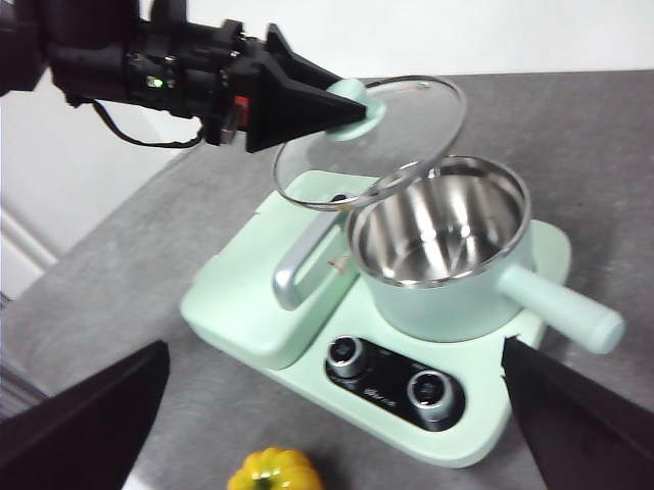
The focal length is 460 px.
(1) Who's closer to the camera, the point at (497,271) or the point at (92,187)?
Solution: the point at (497,271)
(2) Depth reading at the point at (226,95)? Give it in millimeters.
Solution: 319 mm
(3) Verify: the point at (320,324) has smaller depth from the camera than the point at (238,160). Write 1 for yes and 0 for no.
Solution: 1
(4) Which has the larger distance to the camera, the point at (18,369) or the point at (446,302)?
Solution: the point at (18,369)
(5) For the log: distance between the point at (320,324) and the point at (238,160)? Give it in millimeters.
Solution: 523 mm
